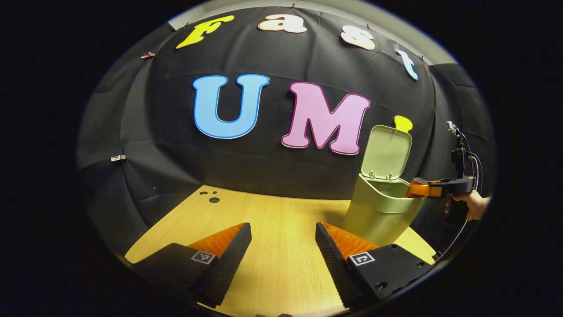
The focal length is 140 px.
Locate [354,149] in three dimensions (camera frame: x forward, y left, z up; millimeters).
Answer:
(550, -308, 63)

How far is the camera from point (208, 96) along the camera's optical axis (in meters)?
0.461

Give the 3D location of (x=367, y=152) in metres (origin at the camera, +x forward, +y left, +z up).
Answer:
(0.408, -0.282, 0.037)

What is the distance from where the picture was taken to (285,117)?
51.5 cm

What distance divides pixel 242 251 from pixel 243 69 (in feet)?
2.043

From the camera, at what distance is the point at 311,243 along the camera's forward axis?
1.334 feet

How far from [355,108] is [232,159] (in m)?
0.579

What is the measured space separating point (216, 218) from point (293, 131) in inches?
19.52

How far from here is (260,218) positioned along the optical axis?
1.726 ft

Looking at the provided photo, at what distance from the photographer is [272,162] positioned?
60.0 centimetres

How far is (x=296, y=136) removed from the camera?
1.783 ft

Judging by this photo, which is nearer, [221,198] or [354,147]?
[354,147]

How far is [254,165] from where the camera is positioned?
607 millimetres

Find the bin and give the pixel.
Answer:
(378, 215)

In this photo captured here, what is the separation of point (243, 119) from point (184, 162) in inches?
15.67

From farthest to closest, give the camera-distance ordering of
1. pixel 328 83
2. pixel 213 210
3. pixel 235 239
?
1. pixel 213 210
2. pixel 328 83
3. pixel 235 239

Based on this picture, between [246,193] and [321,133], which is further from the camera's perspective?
[246,193]

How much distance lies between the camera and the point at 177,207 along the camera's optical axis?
0.470 meters
